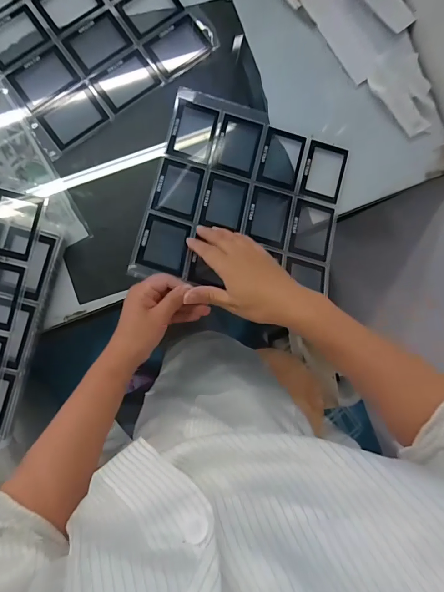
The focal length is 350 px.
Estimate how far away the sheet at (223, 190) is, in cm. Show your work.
Edges: (152, 187), (333, 238)
Physical size ≈ 26.8 cm
Apparent size = √((333 − 152)² + (238 − 187)²) = 188 px
Depth = focal length × physical size ÷ apparent size = 350 × 26.8 ÷ 188 = 49.9 cm
